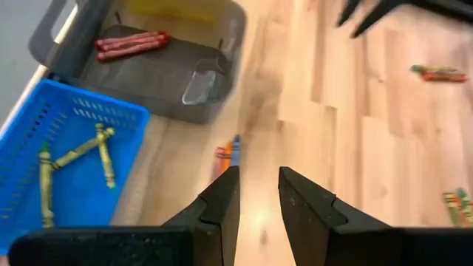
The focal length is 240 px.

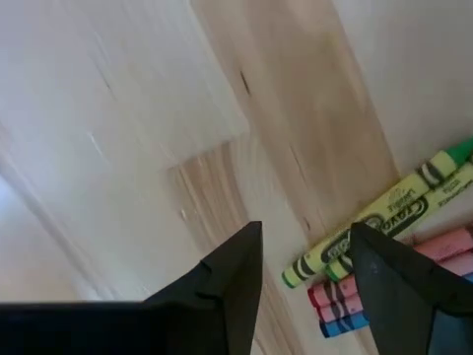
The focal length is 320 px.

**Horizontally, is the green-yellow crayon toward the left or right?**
right

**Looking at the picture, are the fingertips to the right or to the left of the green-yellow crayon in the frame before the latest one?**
right

